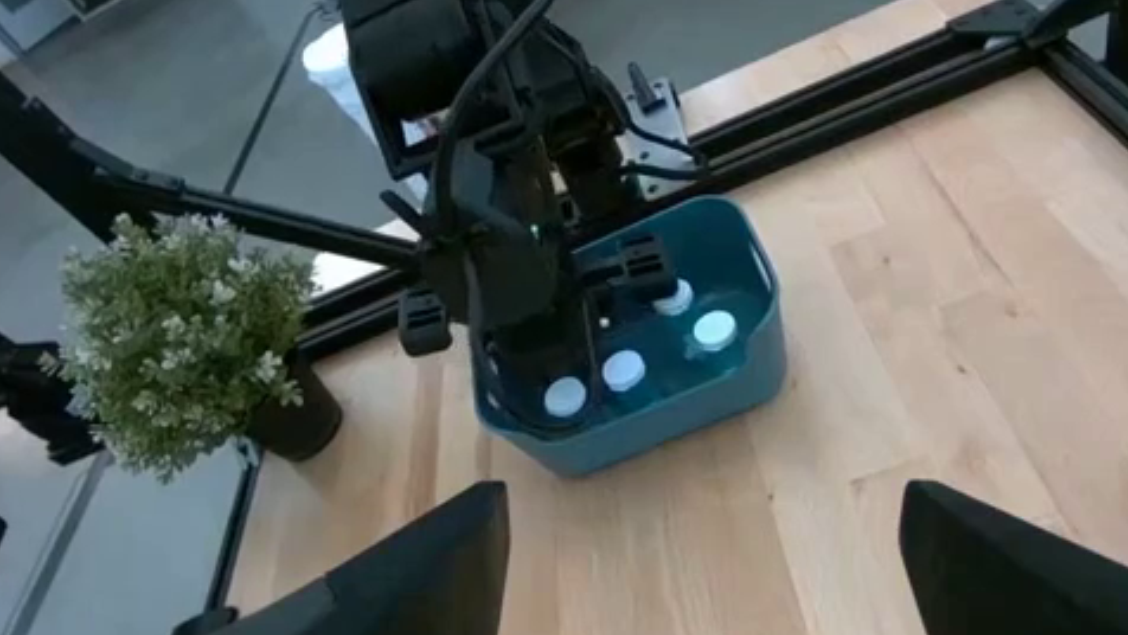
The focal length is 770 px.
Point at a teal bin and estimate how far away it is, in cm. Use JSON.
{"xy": [655, 411], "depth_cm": 46.9}
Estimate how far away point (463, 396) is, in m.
0.622
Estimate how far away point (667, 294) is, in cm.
49.6
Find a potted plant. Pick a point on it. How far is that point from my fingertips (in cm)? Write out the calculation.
Where the fingertips would meet: at (703, 509), depth: about 10.9 cm
Potted plant: at (181, 366), depth: about 50.6 cm
Forward = object depth - fingertip depth = 50.6 - 10.9 = 39.7 cm
Right of the fingertips: about -30.8 cm
Down from the fingertips: about -2.7 cm
Distance = sqrt(forward^2 + right^2 + down^2) = sqrt(39.7^2 + (-30.8)^2 + (-2.7)^2) = 50.3 cm
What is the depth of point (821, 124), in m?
0.633
